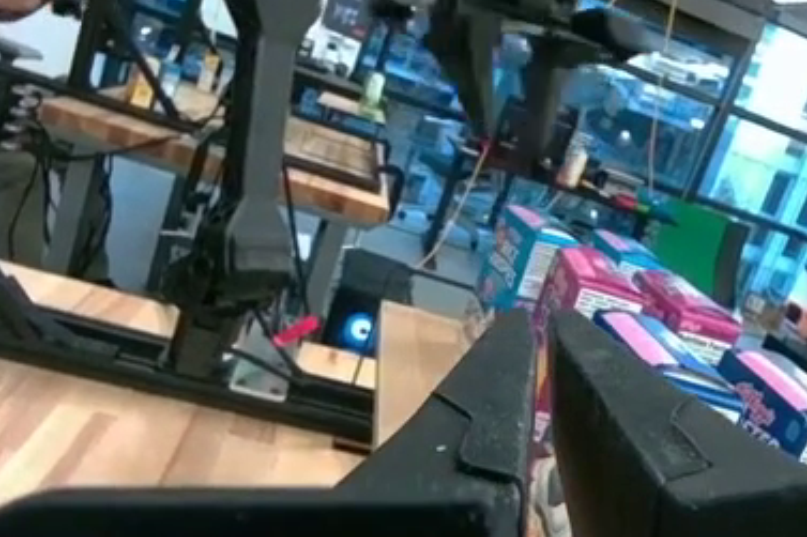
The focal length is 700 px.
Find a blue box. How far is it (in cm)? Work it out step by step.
Position in the image: (643, 330)
Opposite edges: (616, 313), (741, 410)
Span in the image = sqrt((741 - 616)^2 + (410 - 313)^2) = 158 px
Physical span ≈ 7.0 cm
Depth = focal length * physical span / span in the image = 700 * 7.0 / 158 = 31.0 cm
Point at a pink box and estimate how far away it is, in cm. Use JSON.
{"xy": [589, 287], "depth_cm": 38.3}
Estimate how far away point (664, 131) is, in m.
4.745
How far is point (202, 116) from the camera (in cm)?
167.6
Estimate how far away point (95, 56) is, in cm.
164.9
